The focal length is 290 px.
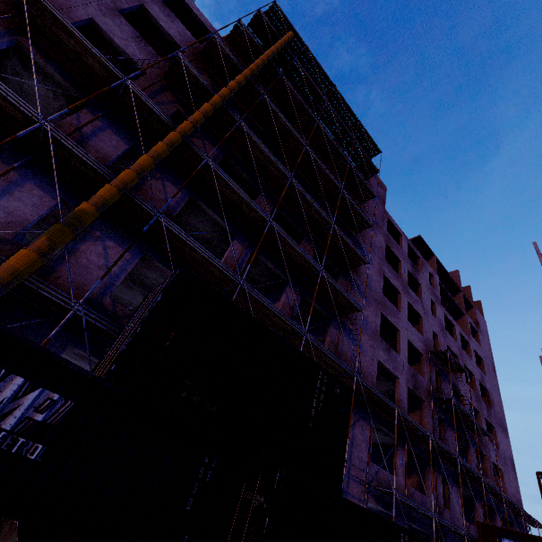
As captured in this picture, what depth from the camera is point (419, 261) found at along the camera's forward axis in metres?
32.1

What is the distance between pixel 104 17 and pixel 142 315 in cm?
1562

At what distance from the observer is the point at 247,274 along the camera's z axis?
58.5 ft

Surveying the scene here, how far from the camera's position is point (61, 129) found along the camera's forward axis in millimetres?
10472

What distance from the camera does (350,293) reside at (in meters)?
20.1

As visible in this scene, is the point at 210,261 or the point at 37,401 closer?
the point at 37,401

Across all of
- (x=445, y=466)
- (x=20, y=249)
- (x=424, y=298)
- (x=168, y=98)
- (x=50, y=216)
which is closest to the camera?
(x=20, y=249)

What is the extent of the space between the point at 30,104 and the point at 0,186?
23.6 ft

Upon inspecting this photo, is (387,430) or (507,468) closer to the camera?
(387,430)

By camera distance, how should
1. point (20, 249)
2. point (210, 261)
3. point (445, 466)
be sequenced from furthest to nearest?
point (445, 466) → point (210, 261) → point (20, 249)

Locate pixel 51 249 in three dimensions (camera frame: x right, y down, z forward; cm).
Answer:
(-490, -48, 642)

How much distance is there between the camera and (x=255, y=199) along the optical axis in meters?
18.4

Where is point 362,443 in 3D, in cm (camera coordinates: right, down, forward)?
(512, 961, 1602)

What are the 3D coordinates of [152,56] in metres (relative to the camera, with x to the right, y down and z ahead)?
(-6.03, -10.94, 14.65)

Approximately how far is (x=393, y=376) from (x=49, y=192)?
22500mm

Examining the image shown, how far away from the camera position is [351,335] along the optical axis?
17244mm

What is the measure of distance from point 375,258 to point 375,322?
6.15 meters

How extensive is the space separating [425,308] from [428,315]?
737 millimetres

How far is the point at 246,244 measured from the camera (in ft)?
47.7

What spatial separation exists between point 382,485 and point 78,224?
19.3 m

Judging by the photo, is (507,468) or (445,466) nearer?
(445,466)

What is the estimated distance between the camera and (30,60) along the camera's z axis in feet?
37.7

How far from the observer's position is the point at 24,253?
595cm
